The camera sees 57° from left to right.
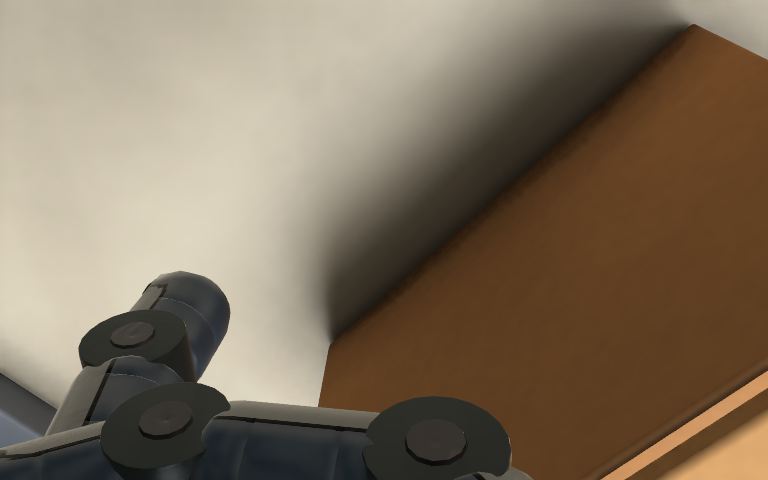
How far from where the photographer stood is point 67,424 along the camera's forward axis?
87mm

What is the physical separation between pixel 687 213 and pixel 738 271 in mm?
28

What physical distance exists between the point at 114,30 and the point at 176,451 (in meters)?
0.20

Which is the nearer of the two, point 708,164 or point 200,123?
point 708,164

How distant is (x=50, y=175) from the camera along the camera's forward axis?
0.26 m

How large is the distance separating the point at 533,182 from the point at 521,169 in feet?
0.05

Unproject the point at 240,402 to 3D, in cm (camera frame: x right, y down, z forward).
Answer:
(-1.6, 1.8, 7.7)

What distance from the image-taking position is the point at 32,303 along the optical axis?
0.29 meters

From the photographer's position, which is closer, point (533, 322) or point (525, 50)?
point (533, 322)

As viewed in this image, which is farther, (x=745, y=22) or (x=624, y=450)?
(x=745, y=22)

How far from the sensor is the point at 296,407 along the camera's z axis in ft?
0.25

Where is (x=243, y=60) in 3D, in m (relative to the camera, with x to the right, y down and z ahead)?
(-0.048, -0.061, 0.239)

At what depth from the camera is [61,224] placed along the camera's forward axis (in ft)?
0.89

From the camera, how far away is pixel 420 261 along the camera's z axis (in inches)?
10.68

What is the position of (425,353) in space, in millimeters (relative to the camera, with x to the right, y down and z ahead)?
(13, 35, 217)

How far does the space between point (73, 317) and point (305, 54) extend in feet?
0.49

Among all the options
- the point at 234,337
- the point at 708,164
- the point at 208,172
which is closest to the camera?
the point at 708,164

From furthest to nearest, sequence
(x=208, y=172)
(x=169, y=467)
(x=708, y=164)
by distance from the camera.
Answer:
(x=208, y=172) > (x=708, y=164) > (x=169, y=467)

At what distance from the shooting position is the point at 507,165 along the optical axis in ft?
0.83

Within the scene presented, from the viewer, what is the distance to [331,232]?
267 mm

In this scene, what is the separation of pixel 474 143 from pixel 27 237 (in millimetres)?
176

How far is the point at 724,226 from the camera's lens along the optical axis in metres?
0.15

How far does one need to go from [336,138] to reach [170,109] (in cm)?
5.9
